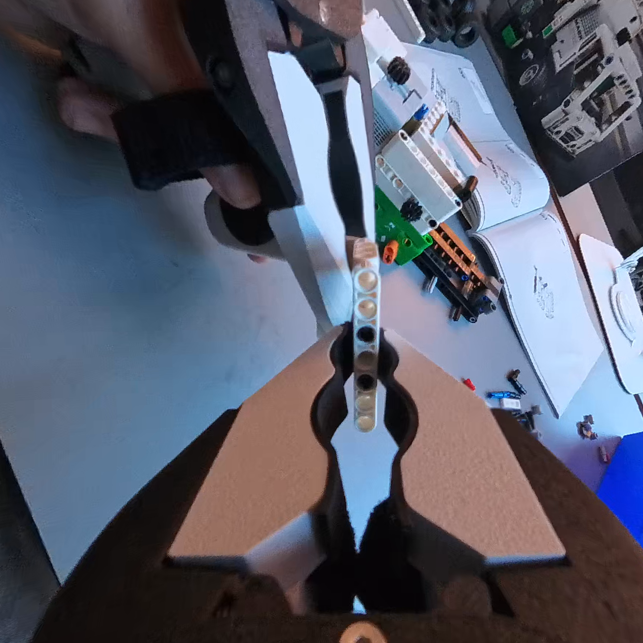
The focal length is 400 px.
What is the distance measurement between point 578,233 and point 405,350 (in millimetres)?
544

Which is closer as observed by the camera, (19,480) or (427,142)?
(19,480)

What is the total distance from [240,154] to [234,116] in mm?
14

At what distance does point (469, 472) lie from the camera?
0.072m

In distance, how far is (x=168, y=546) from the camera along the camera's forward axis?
6.5cm

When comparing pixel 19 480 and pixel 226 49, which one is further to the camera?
pixel 19 480

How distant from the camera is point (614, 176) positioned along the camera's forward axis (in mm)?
1233

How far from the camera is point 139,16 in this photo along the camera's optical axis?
13.7cm

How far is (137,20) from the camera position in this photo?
138 mm

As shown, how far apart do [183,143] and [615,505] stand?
40.3cm

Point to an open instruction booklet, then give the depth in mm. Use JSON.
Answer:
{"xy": [537, 290], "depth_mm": 386}

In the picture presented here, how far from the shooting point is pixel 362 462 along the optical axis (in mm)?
215

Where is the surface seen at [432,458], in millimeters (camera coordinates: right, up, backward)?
(23, -29, -76)

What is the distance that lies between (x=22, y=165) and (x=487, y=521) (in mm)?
213

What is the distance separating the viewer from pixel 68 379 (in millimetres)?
162

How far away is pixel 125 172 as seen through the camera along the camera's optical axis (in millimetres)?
208

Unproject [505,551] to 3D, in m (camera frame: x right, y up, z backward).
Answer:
(0.030, -0.037, -0.056)

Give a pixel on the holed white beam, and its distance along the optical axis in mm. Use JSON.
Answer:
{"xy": [365, 305], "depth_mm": 118}
